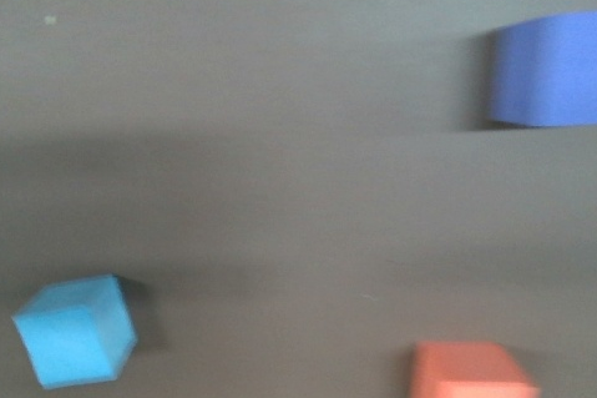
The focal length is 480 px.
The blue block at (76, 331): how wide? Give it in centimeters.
8.2 centimeters or so.
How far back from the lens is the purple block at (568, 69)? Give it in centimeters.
Its depth is about 27.0 centimeters.
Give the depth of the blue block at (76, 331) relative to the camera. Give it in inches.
Approximately 13.5 inches.
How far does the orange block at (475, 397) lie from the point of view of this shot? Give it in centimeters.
35.2 centimeters.
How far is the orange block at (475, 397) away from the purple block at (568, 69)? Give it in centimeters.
Roughly 22.4 centimeters in a straight line.
